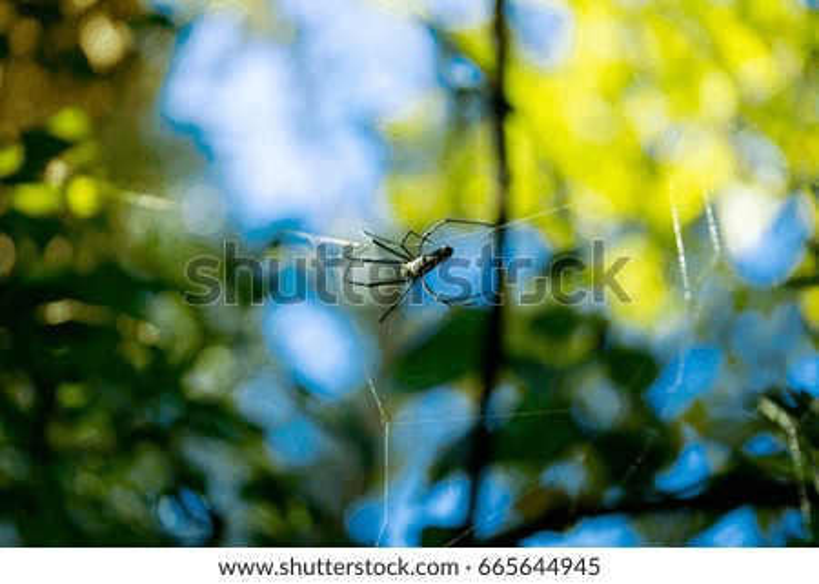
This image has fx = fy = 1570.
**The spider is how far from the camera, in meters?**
It's roughly 1.091 meters from the lens.

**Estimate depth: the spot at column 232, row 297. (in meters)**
Around 1.081 meters.

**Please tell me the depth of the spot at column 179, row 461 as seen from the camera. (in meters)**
I'd estimate 1.033 meters.

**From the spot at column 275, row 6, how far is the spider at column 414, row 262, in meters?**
Approximately 0.222 meters.

